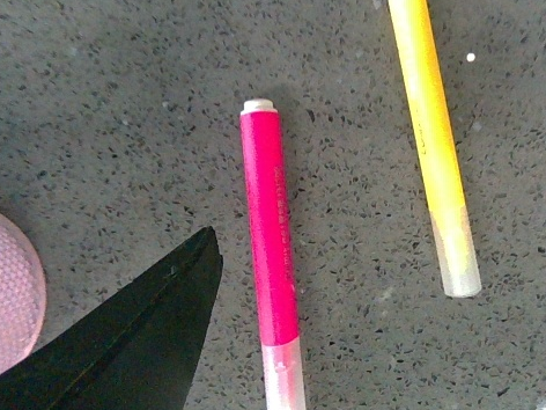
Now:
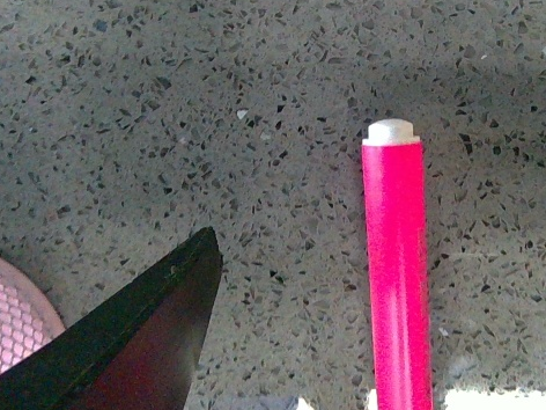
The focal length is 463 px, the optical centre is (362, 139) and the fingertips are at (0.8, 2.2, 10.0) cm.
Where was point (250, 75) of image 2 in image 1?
[170, 78]
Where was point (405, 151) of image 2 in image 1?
[267, 116]
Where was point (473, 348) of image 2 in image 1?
[323, 252]
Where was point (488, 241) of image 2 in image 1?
[328, 178]
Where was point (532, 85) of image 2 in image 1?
[350, 76]
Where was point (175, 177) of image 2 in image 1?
[119, 147]
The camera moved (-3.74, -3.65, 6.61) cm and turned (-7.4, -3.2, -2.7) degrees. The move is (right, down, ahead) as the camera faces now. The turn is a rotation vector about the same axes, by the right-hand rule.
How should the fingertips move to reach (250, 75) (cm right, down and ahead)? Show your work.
Same point in image 1: (170, 78)
Lens distortion: small
Corrected for the turn = (170, 78) rotated by (7.4, 3.2, 2.7) degrees = (199, 9)
Parallax in y = 9 − 75 = -66 px
Pixels from centre = 9 − 139 = -130 px
Depth = (focal length × move down − pixels from centre × move ahead) ÷ parallax = (463 × (-3.65) − (-130) × 6.61) ÷ (-66) = (-1689.95 − (-859.3)) ÷ (-66) = -830.65 ÷ (-66) = 12.6 cm
Right of the camera = (x − centre x) × depth ÷ focal length = (250 − 362) × 12.6 ÷ 463 = -3.0 cm
Down from the camera = (y − centre y) × depth ÷ focal length = (75 − 139) × 12.6 ÷ 463 = -1.7 cm
From the fingertips = (right, down, depth) − fingertips = (-3.0, -1.7, 12.6) − (0.8, 2.2, 10.0) = (-3.8, -3.9, 2.6) cm
Between the fingers? no
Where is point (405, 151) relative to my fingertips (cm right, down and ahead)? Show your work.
Same point in image 1: (267, 116)
Lens distortion: small
Corrected for the turn = (267, 116) rotated by (7.4, 3.2, 2.7) degrees = (295, 52)
Parallax in x = 295 − 405 = -110 px
Pixels from centre = 295 − 362 = -67 px
Depth = (focal length × move right − pixels from centre × move ahead) ÷ parallax = (463 × (-3.74) − (-67) × 6.61) ÷ (-110) = (-1731.62 − (-442.87)) ÷ (-110) = -1288.75 ÷ (-110) = 11.7 cm
Right of the camera = (x − centre x) × depth ÷ focal length = (405 − 362) × 11.7 ÷ 463 = 1.1 cm
Down from the camera = (y − centre y) × depth ÷ focal length = (151 − 139) × 11.7 ÷ 463 = 0.3 cm
From the fingertips = (right, down, depth) − fingertips = (1.1, 0.3, 11.7) − (0.8, 2.2, 10.0) = (0.3, -1.9, 1.7) cm
Between the fingers? no
